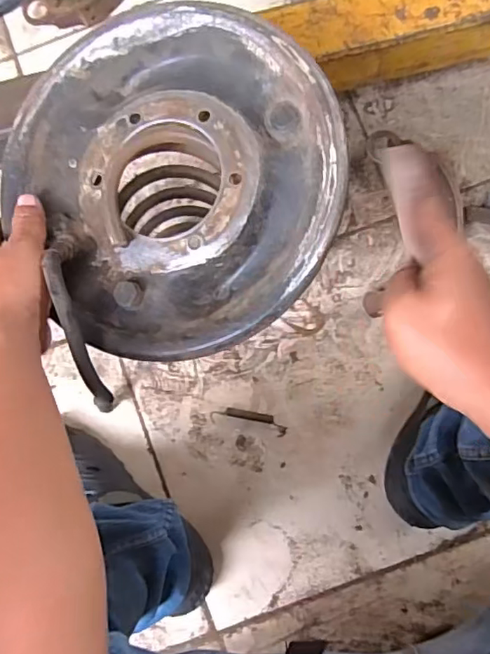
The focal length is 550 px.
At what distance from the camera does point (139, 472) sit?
2.263 feet

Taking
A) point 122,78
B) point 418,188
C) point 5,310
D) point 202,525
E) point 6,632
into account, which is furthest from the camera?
point 202,525

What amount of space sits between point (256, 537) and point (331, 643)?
149mm

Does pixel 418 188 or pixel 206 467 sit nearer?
pixel 418 188

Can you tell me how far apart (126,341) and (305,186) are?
17.6 cm

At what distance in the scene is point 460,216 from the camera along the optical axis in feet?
2.235

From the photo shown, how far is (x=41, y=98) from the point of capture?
17.62 inches

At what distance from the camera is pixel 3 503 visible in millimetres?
282

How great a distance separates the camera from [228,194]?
0.416 meters

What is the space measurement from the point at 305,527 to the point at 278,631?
127 mm

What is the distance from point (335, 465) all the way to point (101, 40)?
0.516 meters

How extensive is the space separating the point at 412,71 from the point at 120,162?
39.0 cm

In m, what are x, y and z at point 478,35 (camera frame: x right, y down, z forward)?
(0.244, -0.304, 0.591)

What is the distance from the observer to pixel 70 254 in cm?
42.0

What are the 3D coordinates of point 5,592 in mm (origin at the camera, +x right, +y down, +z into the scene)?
(-111, 124, 254)

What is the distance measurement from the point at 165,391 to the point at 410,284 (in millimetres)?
445

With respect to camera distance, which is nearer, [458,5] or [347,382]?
[458,5]

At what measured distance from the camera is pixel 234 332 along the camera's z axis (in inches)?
15.80

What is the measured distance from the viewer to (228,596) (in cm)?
66.3

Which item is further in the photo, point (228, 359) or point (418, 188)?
point (228, 359)

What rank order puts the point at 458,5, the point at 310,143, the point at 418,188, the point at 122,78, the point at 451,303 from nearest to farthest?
1. the point at 451,303
2. the point at 418,188
3. the point at 310,143
4. the point at 122,78
5. the point at 458,5

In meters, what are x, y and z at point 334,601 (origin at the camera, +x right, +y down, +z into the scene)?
(0.108, 0.331, 0.660)

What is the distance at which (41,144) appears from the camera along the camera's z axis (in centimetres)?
45.6
